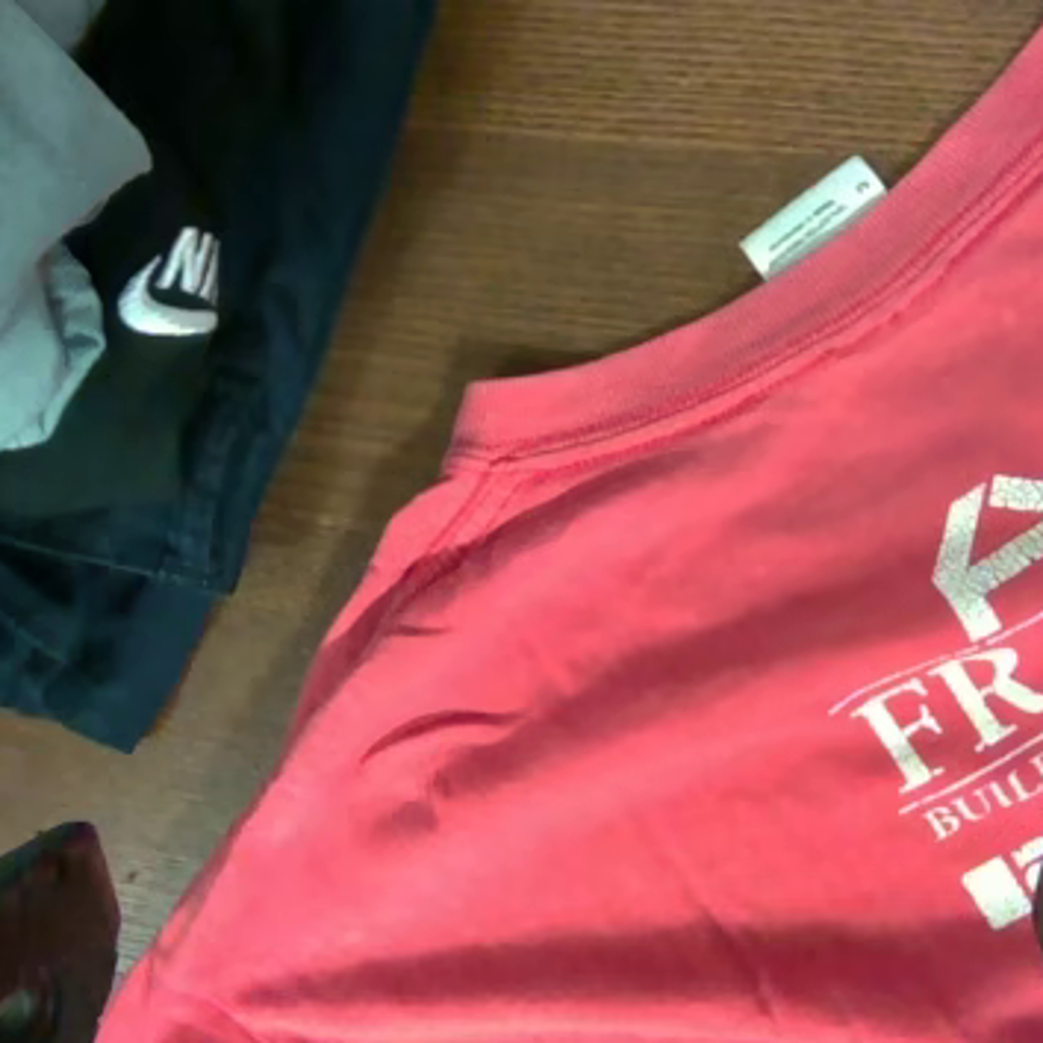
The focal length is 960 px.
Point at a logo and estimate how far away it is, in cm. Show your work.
Position in the image: (190, 269)
Endpoints: (131, 281), (216, 281)
Span in pixels = 216 − 131 = 85 px
Actual span ≈ 1.7 cm
Distance = focal length × actual span ÷ span in pixels = 960 × 1.7 ÷ 85 = 19.2 cm
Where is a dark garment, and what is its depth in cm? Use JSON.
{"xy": [86, 590], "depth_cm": 23.5}
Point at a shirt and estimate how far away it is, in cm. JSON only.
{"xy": [1009, 540], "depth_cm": 21.4}
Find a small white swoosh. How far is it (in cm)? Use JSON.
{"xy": [151, 319], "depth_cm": 20.4}
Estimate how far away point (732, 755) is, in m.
0.223
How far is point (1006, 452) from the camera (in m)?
0.214
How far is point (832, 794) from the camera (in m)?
0.222
